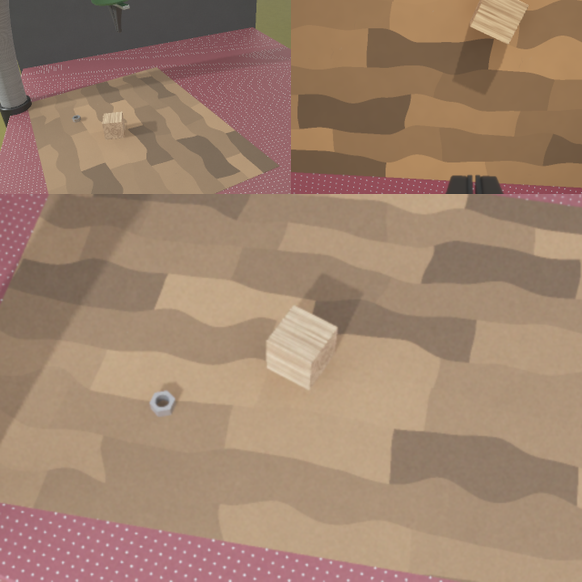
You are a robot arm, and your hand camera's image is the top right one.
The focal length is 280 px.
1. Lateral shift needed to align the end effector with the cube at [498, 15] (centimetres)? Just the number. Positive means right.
+3.2
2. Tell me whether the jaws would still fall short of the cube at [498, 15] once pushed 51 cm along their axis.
no
